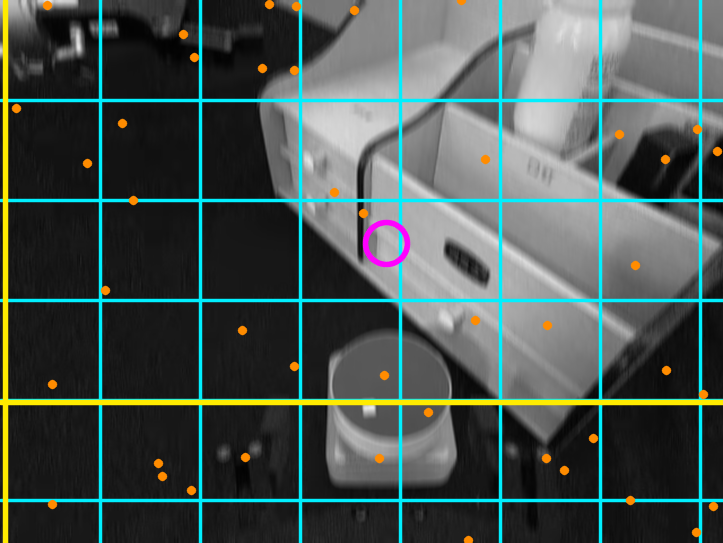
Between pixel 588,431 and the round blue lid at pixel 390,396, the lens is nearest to the round blue lid at pixel 390,396.
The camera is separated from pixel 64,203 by 367 millimeters.
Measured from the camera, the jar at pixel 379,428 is 183 millimeters away.
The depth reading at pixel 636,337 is 166 millimeters.
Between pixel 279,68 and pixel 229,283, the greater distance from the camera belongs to pixel 279,68.
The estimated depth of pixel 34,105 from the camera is 476 millimeters.
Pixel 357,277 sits 314 millimeters from the camera.
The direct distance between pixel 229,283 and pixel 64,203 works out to 177 millimeters.
